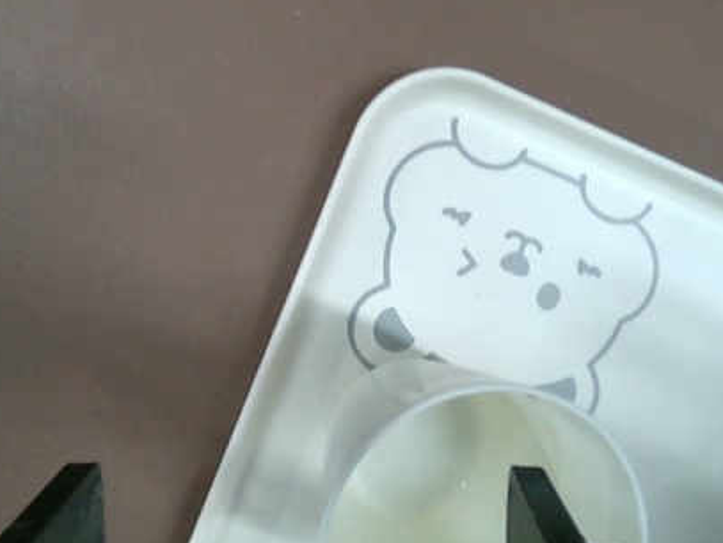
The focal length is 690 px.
What depth would a depth sensor at the camera report for the spot at x=643, y=176 (mm)?
=> 241 mm
Please tell me the depth of the cream tray at pixel x=309, y=345 as seen from the camera. In mm, please.
=> 229 mm
the depth at the brown bench at pixel x=96, y=77 (mm)?
=> 217 mm
Can you see the white cup?
=> yes
